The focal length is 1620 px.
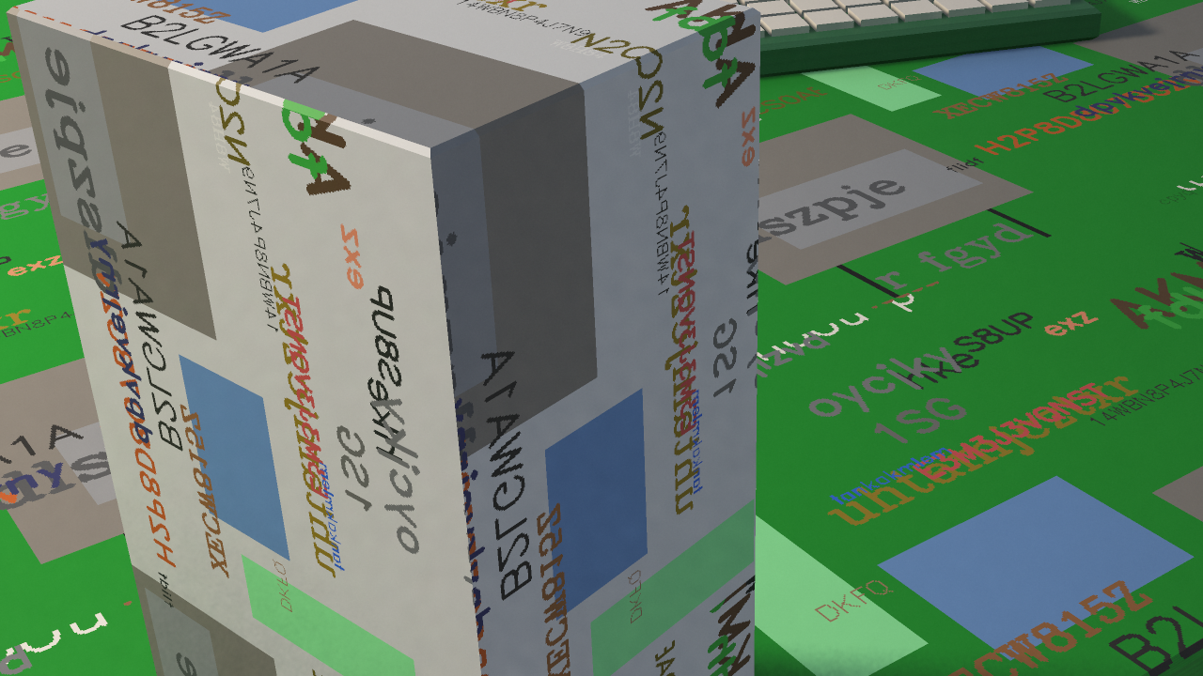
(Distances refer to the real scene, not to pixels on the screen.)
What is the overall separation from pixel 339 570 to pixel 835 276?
28.8cm

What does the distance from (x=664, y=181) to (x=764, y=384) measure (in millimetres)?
230

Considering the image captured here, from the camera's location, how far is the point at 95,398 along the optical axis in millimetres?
277

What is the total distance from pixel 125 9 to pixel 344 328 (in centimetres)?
6.4

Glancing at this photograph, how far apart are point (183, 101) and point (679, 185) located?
0.069 m

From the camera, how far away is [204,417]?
0.831ft

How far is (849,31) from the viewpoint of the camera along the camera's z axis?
2.162 feet

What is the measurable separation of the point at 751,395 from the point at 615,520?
3.4 centimetres

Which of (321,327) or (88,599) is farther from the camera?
(88,599)

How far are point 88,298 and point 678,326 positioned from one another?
0.321ft

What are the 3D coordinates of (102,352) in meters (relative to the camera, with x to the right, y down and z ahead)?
(-0.082, 0.002, 0.268)

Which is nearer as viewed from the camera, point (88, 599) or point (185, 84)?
point (185, 84)

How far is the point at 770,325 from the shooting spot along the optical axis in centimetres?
47.9

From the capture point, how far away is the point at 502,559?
0.734ft

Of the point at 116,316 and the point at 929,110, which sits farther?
the point at 929,110

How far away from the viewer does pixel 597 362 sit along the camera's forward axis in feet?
0.743

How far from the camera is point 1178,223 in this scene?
0.527 meters

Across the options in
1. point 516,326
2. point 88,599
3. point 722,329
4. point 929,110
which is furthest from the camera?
point 929,110

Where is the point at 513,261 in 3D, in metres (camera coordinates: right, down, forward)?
(-0.011, -0.010, 0.206)

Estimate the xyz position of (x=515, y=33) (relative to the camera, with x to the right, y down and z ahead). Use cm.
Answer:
(-1.2, -4.2, 22.4)

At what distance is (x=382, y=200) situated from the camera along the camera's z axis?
19.9 cm

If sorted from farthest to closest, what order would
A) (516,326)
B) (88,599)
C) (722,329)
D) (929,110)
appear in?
(929,110), (88,599), (722,329), (516,326)

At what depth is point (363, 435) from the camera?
0.224 metres
